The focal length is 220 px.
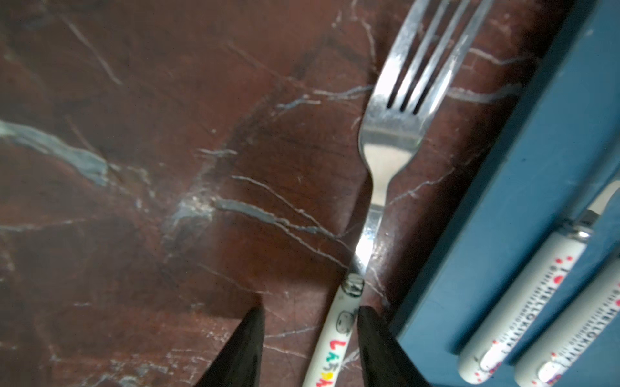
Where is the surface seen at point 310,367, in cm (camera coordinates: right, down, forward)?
(0.0, 8.0, 10.7)

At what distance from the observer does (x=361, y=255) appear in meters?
0.086

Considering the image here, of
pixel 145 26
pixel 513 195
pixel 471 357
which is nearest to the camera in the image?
pixel 145 26

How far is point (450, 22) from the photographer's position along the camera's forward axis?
63 millimetres

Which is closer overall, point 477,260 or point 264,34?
point 264,34

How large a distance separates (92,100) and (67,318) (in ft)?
0.274

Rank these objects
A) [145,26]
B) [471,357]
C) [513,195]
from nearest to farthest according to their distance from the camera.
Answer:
[145,26] → [513,195] → [471,357]

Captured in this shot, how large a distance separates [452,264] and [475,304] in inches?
1.20

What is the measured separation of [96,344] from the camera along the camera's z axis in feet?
0.305

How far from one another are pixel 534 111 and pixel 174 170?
110mm

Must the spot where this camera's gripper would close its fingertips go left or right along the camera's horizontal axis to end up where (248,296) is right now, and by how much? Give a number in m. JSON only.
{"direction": "left", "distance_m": 0.026}

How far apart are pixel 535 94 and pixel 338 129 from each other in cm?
5.7

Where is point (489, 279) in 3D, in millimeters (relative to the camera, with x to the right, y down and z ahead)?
(82, 37, 99)

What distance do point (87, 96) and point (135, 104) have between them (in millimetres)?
12

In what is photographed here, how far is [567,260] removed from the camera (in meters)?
0.085

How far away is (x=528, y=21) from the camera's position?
0.067 m

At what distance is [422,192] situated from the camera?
0.085 m

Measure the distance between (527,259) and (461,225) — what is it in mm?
52

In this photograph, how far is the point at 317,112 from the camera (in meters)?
0.070

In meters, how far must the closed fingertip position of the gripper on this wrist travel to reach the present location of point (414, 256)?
0.052

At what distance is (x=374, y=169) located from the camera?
77 mm

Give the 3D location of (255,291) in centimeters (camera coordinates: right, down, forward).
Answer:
(-2.3, 4.0, 9.3)

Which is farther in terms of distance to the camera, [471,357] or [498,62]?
[471,357]

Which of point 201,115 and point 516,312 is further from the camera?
point 516,312

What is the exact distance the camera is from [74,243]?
76 millimetres

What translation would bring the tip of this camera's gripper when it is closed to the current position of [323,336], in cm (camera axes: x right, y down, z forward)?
(0.6, 1.0, 0.2)

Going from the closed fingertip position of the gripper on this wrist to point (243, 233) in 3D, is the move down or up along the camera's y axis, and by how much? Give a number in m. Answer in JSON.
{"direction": "up", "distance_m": 0.036}
